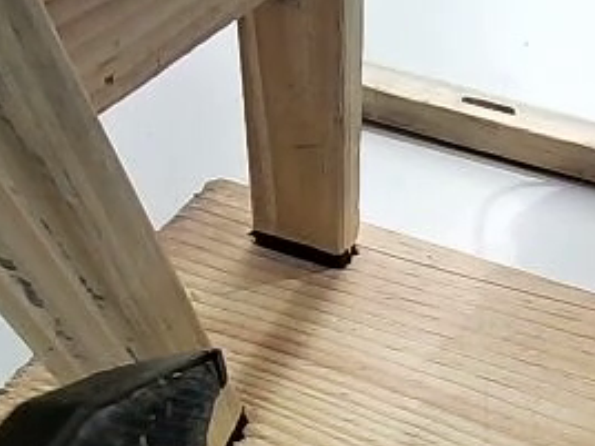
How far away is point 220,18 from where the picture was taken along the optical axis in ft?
0.57

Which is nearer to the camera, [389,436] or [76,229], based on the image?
[76,229]

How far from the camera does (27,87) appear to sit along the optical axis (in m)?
0.11

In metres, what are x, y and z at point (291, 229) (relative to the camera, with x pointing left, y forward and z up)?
(0.002, 0.254, -0.003)

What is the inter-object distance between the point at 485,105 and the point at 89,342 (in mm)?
273

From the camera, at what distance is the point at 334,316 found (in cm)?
23.7

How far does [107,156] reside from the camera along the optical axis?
0.422 ft

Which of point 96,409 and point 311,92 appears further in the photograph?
point 311,92

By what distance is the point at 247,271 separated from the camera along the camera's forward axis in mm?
252

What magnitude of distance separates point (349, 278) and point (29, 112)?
0.511 ft

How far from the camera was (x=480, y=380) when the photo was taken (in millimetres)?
214

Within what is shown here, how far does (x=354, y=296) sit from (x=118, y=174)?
0.13m

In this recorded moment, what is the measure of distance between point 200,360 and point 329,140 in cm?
14.8

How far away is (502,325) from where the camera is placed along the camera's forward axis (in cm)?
23.5

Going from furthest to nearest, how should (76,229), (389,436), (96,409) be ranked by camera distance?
(389,436) → (76,229) → (96,409)

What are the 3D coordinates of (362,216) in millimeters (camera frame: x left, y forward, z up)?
(-30, 312, 3)

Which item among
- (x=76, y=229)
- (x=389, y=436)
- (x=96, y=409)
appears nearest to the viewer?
(x=96, y=409)

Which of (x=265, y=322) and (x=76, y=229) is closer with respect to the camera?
(x=76, y=229)

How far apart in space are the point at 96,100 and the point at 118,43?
0.039 ft

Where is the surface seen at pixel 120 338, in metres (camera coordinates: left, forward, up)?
(0.032, 0.130, -0.022)

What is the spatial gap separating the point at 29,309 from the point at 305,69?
0.415 ft

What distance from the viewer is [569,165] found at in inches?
13.11

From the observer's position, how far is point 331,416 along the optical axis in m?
0.20
